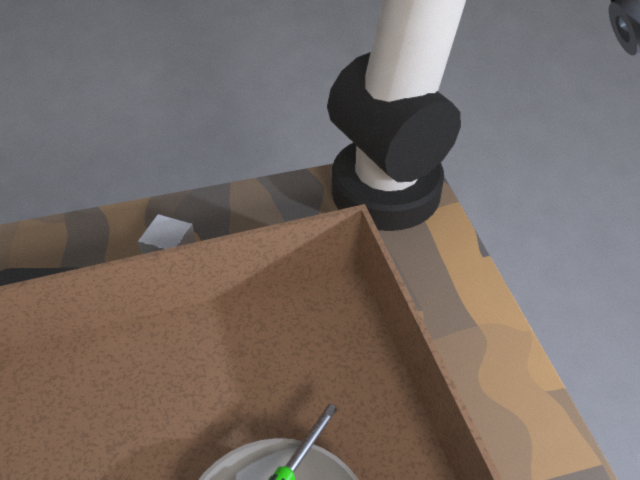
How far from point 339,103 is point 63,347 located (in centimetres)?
32.0

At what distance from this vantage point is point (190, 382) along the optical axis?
0.56 metres

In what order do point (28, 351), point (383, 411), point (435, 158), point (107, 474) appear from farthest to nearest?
point (435, 158)
point (28, 351)
point (383, 411)
point (107, 474)

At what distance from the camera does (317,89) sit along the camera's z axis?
2.09 meters

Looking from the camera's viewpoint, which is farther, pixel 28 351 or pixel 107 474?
pixel 28 351

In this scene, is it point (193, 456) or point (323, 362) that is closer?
point (193, 456)

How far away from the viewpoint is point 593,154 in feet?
6.18

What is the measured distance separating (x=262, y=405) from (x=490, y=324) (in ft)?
0.68

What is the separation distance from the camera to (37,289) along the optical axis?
54.0 cm

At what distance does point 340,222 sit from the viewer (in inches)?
23.24

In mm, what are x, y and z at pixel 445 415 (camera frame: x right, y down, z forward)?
(89, 125, 492)

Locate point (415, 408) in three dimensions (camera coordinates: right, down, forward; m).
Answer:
(0.075, 0.132, 0.540)

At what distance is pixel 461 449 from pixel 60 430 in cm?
30.1

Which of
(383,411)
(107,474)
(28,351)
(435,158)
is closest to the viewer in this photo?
(107,474)

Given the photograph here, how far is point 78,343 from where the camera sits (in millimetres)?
583

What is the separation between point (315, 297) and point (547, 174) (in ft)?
4.52

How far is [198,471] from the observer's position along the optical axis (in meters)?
0.51

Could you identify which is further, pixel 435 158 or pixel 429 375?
pixel 435 158

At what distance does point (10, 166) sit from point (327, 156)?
33.75 inches

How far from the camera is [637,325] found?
150.4 cm

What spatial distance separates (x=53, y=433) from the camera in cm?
52.8

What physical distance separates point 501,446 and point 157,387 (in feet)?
0.89

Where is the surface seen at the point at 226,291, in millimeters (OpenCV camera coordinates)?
(-83, 46, 611)
